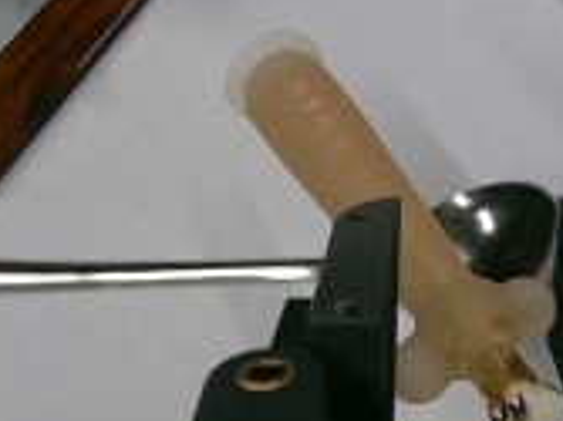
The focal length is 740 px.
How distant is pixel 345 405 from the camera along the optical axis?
71 millimetres

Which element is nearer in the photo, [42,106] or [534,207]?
[534,207]

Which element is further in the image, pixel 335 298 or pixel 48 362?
pixel 48 362

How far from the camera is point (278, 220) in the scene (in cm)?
21.3

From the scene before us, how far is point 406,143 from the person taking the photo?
215 millimetres

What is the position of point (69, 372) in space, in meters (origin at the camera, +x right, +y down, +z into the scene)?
(-0.055, 0.043, 0.208)

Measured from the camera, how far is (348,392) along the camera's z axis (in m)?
0.07

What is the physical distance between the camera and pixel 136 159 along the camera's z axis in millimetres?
243

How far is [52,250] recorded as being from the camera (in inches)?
9.14

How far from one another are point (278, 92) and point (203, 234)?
113 millimetres

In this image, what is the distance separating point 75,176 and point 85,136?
1.7 centimetres

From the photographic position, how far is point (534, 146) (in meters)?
0.20

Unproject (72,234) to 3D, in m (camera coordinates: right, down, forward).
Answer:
(-0.061, 0.007, 0.234)

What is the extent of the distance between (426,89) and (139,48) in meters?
0.11

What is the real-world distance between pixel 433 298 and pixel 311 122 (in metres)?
0.03

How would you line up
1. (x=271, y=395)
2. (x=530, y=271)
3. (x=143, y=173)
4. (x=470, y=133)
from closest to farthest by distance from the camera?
(x=271, y=395) < (x=530, y=271) < (x=470, y=133) < (x=143, y=173)

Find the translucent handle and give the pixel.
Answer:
[348,159]

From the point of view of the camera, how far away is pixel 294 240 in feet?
0.68
